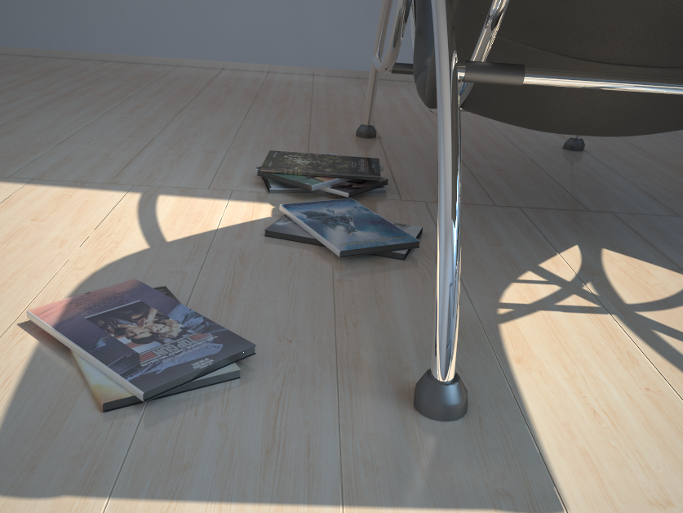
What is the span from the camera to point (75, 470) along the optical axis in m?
0.82

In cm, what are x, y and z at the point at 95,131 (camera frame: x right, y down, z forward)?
(-81, -41, 238)

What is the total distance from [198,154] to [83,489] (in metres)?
1.50

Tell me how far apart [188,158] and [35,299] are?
0.99m

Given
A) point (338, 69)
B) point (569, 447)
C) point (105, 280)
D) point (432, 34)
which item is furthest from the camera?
point (338, 69)

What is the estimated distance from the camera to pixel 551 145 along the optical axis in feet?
8.72

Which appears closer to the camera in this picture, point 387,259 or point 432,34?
point 387,259

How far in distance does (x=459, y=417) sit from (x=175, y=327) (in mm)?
436

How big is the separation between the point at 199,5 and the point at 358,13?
856 mm

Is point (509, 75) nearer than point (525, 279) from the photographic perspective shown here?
Yes

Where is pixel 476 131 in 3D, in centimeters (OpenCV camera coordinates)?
(53, -49, 282)

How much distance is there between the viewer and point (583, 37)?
1.22m

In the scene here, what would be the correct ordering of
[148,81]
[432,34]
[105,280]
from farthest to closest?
[148,81] → [432,34] → [105,280]

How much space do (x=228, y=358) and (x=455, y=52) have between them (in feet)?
1.82

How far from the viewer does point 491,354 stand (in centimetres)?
113

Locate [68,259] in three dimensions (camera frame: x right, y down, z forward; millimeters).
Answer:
(-515, 5, 1374)

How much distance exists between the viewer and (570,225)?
178 centimetres

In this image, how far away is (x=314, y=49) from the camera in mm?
3958

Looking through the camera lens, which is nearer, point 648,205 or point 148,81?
point 648,205

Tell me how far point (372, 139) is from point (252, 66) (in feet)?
5.51

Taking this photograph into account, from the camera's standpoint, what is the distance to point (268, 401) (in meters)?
0.97

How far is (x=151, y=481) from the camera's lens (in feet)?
2.66

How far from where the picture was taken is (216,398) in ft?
3.19
